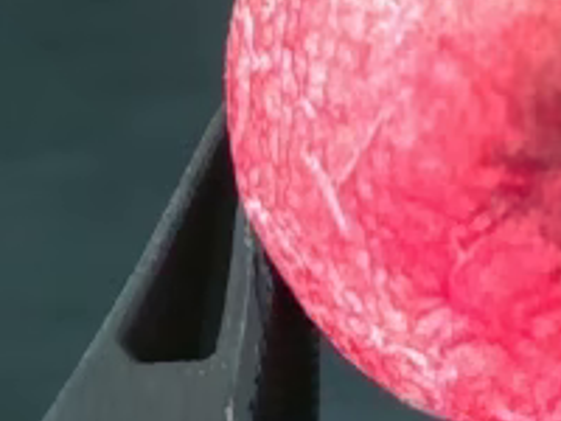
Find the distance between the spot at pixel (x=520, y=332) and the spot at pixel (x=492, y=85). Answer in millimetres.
17 mm
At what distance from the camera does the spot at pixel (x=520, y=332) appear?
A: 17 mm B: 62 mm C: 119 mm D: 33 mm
B
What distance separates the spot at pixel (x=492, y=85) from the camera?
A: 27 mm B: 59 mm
B
